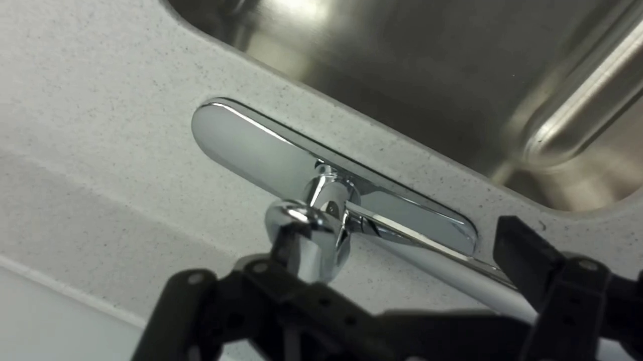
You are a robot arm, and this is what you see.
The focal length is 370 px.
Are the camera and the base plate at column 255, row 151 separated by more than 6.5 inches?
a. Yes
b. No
a. Yes
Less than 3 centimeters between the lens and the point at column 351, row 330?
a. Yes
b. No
b. No
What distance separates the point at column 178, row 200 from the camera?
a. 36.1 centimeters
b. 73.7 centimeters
a. 36.1 centimeters
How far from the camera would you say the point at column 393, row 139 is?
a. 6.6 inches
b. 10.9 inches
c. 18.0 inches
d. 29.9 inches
b. 10.9 inches
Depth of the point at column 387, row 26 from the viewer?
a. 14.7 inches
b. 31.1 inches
a. 14.7 inches
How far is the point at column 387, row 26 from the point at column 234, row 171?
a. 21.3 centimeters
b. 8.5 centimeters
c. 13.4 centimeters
a. 21.3 centimeters
